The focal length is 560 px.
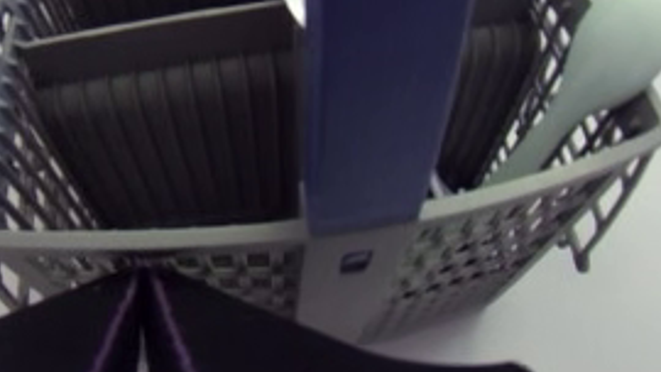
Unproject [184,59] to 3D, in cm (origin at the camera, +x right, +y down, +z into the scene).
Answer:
(-4.2, -3.7, 15.4)

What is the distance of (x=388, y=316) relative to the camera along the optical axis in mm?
174

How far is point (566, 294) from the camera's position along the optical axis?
0.691 feet

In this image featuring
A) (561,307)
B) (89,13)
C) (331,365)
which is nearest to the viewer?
(331,365)

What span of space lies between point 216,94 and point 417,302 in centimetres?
9.0

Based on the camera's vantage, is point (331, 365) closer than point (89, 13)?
Yes

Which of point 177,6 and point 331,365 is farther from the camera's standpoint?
point 177,6

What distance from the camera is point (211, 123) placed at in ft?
0.553

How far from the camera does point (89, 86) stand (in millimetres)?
150

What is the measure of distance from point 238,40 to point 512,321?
0.145 metres

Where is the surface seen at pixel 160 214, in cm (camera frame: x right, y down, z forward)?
(-6.1, 1.1, 19.5)

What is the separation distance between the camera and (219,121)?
0.551 feet

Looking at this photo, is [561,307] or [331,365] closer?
[331,365]

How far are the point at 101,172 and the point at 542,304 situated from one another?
173 mm

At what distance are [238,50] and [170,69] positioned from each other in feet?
0.069

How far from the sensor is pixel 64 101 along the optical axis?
0.148m

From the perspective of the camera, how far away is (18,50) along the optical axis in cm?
13.6

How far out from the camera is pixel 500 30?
0.167 meters

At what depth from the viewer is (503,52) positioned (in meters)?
0.170

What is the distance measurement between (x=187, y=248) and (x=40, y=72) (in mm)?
80

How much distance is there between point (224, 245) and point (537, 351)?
147 mm

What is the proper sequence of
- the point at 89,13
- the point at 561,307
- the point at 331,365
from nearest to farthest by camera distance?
1. the point at 331,365
2. the point at 89,13
3. the point at 561,307

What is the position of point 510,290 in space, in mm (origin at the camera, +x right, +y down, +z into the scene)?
(73, 41, 211)
